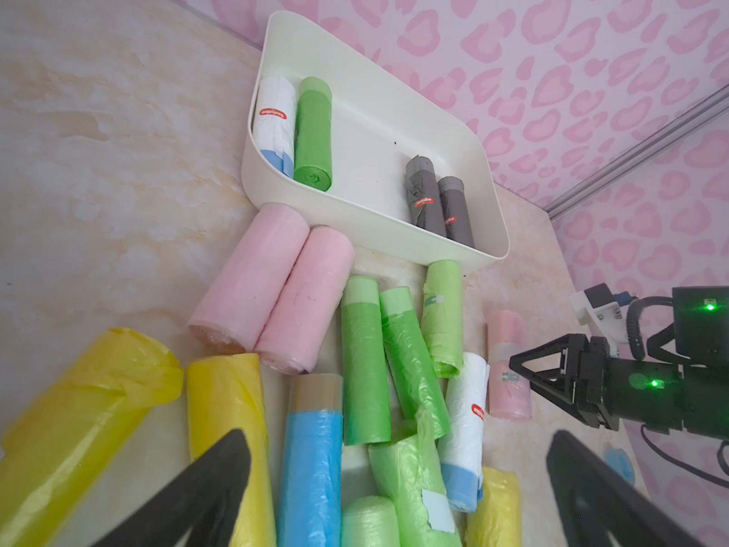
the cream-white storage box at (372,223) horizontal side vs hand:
left
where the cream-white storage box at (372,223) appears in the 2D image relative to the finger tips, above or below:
above
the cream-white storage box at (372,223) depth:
32.7 centimetres
